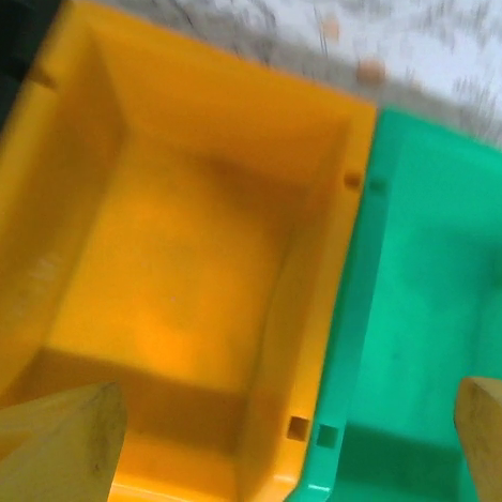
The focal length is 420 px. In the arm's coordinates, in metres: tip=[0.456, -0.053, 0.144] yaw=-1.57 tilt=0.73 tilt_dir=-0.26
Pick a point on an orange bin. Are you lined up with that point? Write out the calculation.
Orange bin: pixel (151, 240)
Where the gripper would land, going straight down: (235, 373)
Error right in the picture ~ -0.044 m
Error up in the picture ~ 0.066 m
Picture right, in the arm's axes = (cos(yaw), sin(yaw)) = (cos(-1.57), sin(-1.57)) = (0.001, -1.000)
Picture up, in the arm's axes = (-sin(yaw), cos(yaw)) = (1.000, 0.001)
Move = error right * picture right + error up * picture up = -0.044 * (0.001, -1.000) + 0.066 * (1.000, 0.001) = (0.066, 0.044) m
Goal = tip + move = (0.456, -0.053) + (0.066, 0.044) = (0.522, -0.009) m
Distance to move = sqrt(0.066**2 + 0.044**2) = 0.079 m
Lined up (within 0.02 m)? 0.079 >= 0.02, so no
